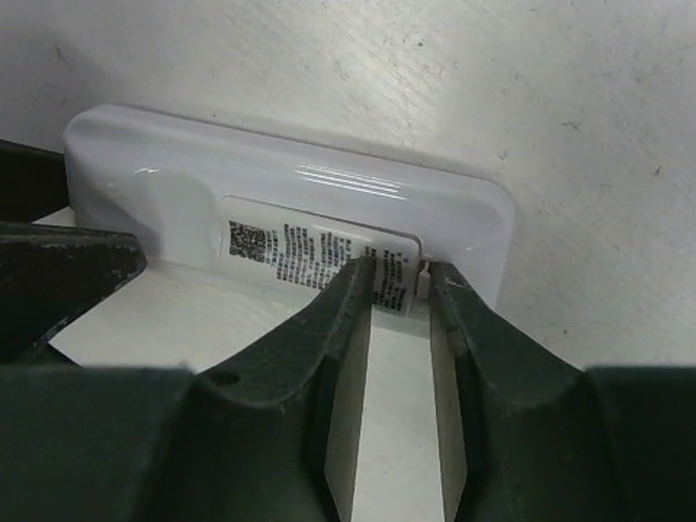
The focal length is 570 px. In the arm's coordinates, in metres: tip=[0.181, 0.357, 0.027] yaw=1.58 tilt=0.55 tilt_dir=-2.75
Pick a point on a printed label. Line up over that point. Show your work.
Printed label: pixel (313, 252)
Where the gripper would land: (398, 273)
Error right in the picture ≈ -0.024 m
Error up in the picture ≈ 0.004 m
Picture right, in the arm's axes = (cos(yaw), sin(yaw)) = (cos(1.58), sin(1.58)) = (-0.009, 1.000)
Picture up, in the arm's axes = (-sin(yaw), cos(yaw)) = (-1.000, -0.009)
Move = error right × picture right + error up × picture up = -0.024 × (-0.009, 1.000) + 0.004 × (-1.000, -0.009) = (-0.004, -0.024) m
Goal = tip + move = (0.181, 0.357) + (-0.004, -0.024) = (0.177, 0.333) m
Length of the move = √((-0.004)² + (-0.024)²) = 0.024 m
Already lined up (within 0.02 m)? 0.024 ≥ 0.02, so no
